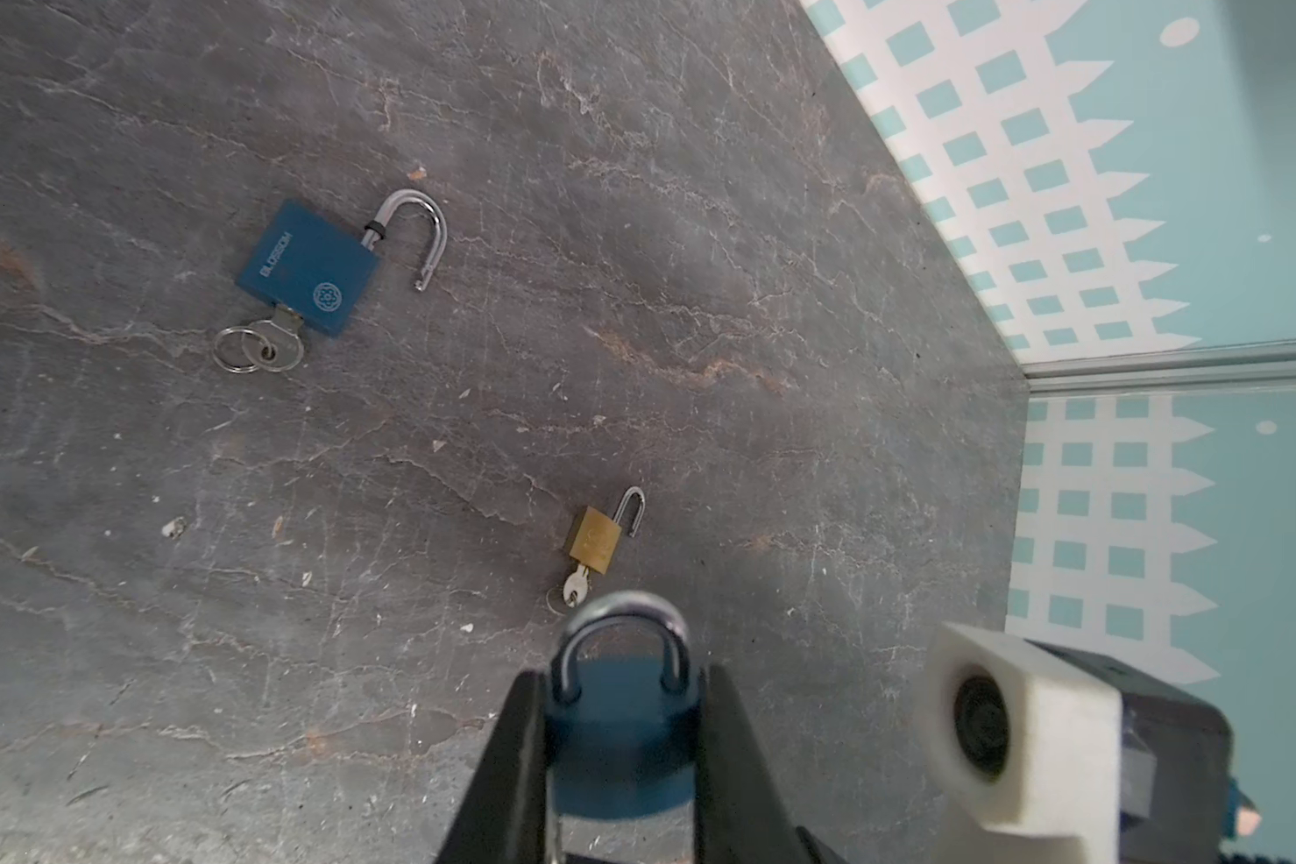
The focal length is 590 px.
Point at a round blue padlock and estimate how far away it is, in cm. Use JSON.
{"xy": [621, 712], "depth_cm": 8.1}
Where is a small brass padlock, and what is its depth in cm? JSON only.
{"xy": [598, 530], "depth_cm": 29.5}
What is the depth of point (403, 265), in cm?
25.4
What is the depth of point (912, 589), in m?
0.512
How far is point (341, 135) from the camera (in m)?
0.242
